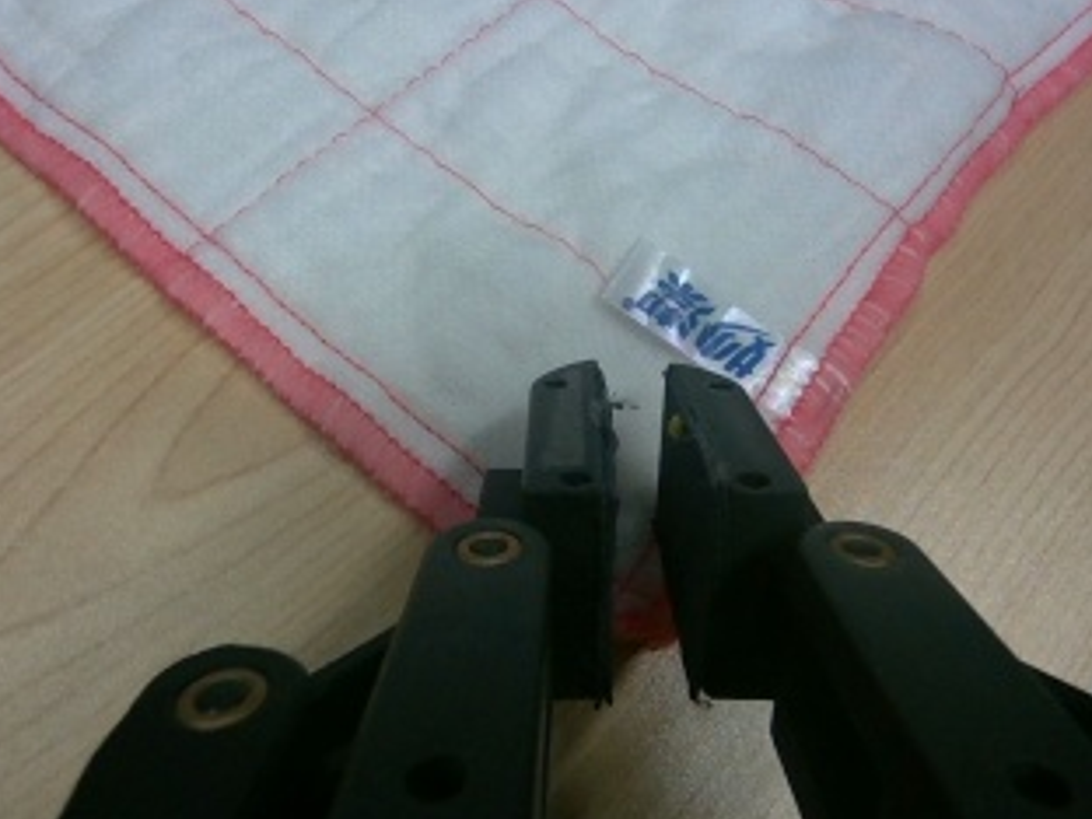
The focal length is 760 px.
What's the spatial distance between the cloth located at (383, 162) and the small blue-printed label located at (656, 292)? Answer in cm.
It's about 5.4 centimetres.
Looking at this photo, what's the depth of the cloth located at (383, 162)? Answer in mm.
About 135 millimetres from the camera.
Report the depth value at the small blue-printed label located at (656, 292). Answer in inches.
About 5.1 inches from the camera.
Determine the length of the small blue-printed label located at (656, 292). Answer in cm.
It's about 3.0 centimetres long.
